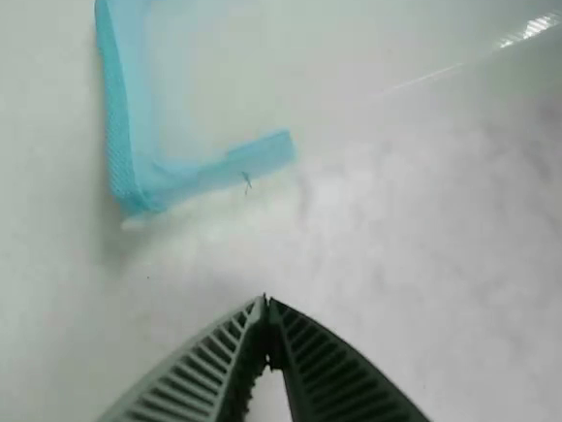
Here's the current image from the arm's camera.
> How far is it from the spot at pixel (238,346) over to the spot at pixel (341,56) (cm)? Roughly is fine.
15 cm
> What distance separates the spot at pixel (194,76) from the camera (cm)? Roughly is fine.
22 cm
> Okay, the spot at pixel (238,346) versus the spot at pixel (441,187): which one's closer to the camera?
the spot at pixel (238,346)
